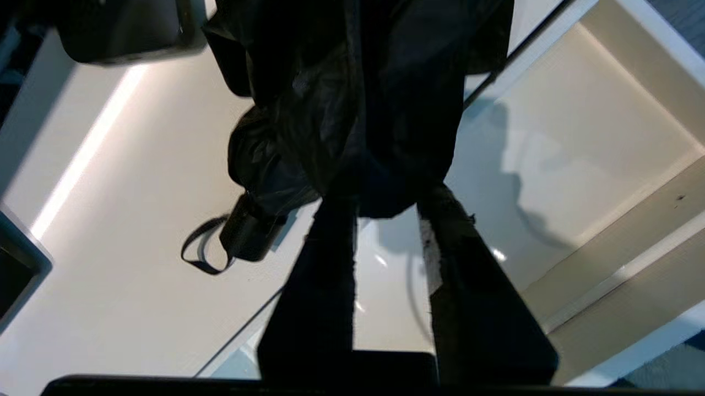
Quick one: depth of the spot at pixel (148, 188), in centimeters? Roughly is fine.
30
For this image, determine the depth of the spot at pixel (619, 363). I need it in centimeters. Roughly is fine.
26
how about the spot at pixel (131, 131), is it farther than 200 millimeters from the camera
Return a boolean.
true
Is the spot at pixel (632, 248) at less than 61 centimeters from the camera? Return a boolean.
true
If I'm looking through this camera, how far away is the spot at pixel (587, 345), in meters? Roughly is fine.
0.28
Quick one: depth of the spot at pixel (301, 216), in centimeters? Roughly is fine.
28
